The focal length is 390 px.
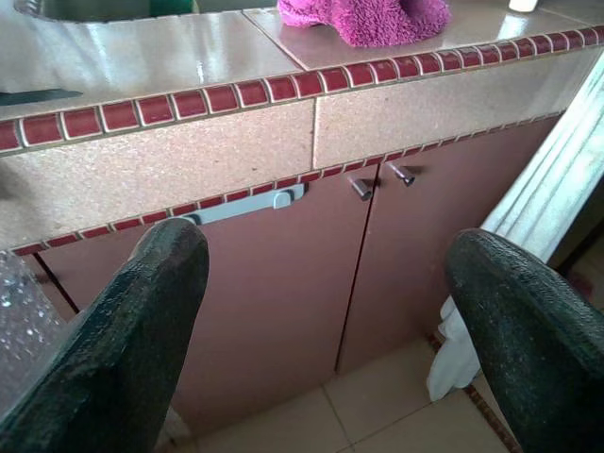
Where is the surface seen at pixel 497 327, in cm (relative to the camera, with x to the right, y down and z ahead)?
(3.9, 2.1, 7.7)

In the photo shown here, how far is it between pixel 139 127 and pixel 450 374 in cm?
76.3

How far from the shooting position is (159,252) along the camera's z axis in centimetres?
8.0

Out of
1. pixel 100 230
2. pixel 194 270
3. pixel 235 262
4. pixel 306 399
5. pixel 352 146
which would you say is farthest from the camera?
pixel 306 399

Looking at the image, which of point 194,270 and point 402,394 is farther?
point 402,394

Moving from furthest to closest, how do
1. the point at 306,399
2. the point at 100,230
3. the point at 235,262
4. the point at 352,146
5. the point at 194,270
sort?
the point at 306,399 → the point at 235,262 → the point at 352,146 → the point at 100,230 → the point at 194,270

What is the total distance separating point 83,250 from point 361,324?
0.534 metres

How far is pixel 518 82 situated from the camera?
0.335 metres

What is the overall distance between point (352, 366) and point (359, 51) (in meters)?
0.724

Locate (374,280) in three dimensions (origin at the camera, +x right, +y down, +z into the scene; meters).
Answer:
(0.105, 0.084, 0.586)

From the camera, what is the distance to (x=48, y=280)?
0.278m

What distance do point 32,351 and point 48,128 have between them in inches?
7.69

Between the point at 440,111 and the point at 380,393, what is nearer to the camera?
the point at 440,111

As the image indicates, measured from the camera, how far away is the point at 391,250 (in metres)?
0.536

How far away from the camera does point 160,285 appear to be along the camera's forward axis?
0.232 feet

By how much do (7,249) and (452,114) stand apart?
0.342 metres

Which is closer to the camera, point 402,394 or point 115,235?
point 115,235

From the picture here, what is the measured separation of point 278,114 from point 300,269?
25.3 centimetres

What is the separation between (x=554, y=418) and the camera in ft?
0.206

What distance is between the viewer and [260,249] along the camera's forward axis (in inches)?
15.85

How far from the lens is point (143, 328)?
0.064 m

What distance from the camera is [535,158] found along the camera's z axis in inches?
17.03

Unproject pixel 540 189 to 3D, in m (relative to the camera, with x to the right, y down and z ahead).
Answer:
(0.269, -0.041, 0.437)
